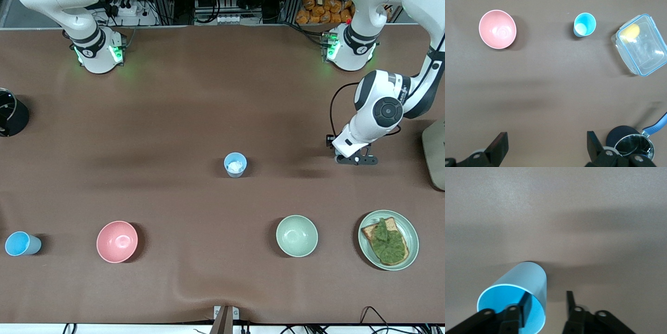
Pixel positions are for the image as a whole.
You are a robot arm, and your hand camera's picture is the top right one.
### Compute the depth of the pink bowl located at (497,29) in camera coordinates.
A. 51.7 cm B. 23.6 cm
A

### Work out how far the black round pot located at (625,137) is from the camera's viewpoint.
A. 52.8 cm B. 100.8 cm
A

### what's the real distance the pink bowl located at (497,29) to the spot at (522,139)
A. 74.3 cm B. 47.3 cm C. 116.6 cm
B

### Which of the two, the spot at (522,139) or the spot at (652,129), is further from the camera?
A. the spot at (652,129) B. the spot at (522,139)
B

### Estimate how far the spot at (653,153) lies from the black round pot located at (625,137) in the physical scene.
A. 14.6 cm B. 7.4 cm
A

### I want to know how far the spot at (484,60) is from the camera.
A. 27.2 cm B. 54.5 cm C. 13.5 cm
B

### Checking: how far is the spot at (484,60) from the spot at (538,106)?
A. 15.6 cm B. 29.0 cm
B

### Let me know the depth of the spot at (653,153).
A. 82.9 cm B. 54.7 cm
B

